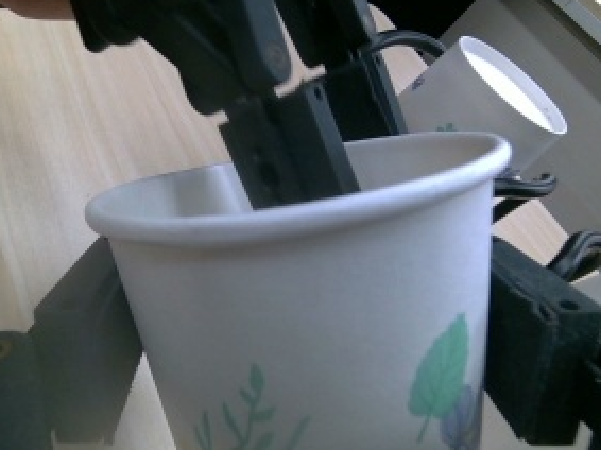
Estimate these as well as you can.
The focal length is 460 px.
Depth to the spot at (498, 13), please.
I'd estimate 152.4 cm.
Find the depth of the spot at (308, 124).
It's about 9.0 cm away.
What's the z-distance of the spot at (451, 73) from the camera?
I'd estimate 17.4 cm.
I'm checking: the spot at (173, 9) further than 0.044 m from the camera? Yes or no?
Yes.
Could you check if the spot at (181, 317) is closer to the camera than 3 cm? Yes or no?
No.
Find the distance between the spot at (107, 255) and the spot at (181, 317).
Somewhere around 2.9 cm.
